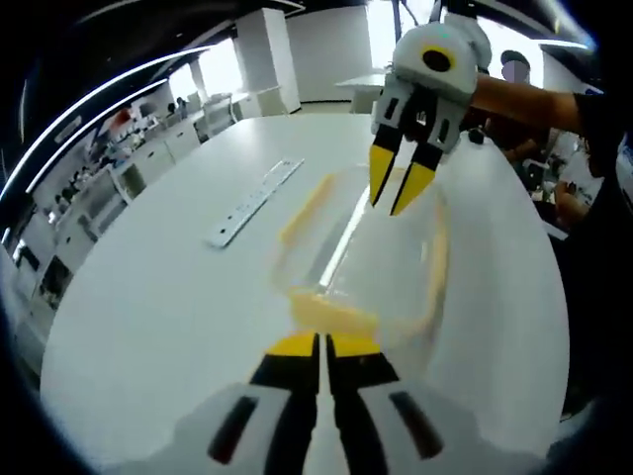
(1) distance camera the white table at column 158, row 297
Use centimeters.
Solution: 24.7 cm.
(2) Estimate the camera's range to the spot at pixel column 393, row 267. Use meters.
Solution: 0.244 m.
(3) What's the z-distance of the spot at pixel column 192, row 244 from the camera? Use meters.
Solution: 0.318 m.
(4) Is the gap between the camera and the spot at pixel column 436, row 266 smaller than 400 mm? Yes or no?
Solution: Yes.
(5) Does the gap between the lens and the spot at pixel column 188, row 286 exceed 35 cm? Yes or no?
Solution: No.
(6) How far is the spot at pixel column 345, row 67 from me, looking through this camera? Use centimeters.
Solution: 350.8 cm.
